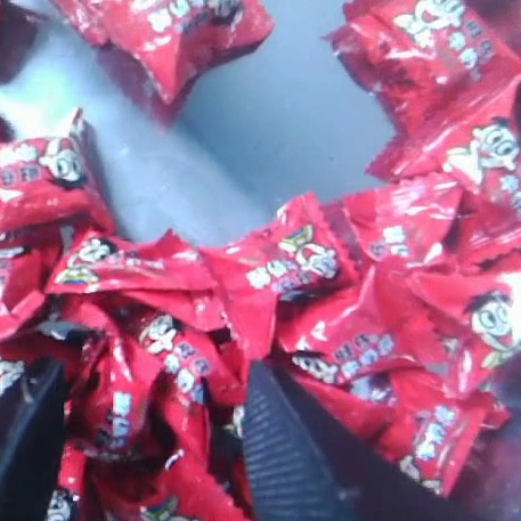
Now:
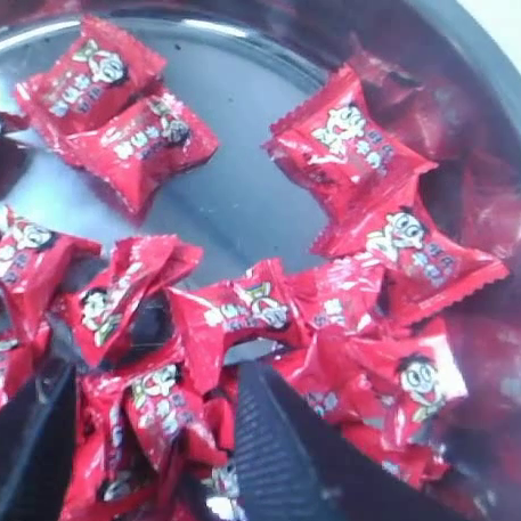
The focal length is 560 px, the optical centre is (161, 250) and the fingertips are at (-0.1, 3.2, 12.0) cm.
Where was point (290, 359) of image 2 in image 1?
[339, 297]
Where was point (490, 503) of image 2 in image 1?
out of view
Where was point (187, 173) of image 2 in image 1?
[232, 63]
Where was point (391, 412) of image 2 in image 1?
[456, 356]
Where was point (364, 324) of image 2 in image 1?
[433, 254]
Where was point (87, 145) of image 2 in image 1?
[114, 11]
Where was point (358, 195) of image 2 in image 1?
[441, 102]
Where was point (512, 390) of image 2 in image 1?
out of view
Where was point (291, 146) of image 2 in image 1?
[366, 34]
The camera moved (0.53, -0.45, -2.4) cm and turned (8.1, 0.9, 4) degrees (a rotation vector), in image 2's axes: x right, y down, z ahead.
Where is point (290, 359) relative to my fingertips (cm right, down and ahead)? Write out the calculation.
In image 1: (339, 297)
Lens distortion: small
With the camera's turn undone = (339, 297) rotated by (-8.1, -0.9, -4) degrees = (339, 365)
Disparity in x = 339 - 290 = 49 px
Pixels from centre = 339 - 161 = 178 px
Depth = (focal length · move right - pixels from centre · move ahead) / disparity = (560 · 0.53 - 178 · (-2.4)) / 49 = (296.8 - (-427.2)) / 49 = 724 / 49 = 14.8 cm
Right of the camera = (x - centre x) · depth / focal length = (290 - 161) · 14.8 / 560 = 3.4 cm
Down from the camera = (y - centre y) · depth / focal length = (359 - 250) · 14.8 / 560 = 2.9 cm
From the fingertips = (right, down, depth) - fingertips = (3.4, 2.9, 14.8) - (-0.1, 3.2, 12.0) = (3.5, -0.3, 2.8) cm
Between the fingers? no
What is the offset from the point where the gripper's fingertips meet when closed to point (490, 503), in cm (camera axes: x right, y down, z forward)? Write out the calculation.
In image 1: out of view, so can't triangulate
Depth ≈ 14.3 cm
Right of the camera = (x - centre x) · depth / focal length = (490 - 161) · 14.3 / 560 = 8.4 cm
Down from the camera = (y - centre y) · depth / focal length = (503 - 250) · 14.3 / 560 = 6.5 cm
From the fingertips = (right, down, depth) - fingertips = (8.4, 6.5, 14.3) - (-0.1, 3.2, 12.0) = (8.5, 3.3, 2.3) cm
Between the fingers? no
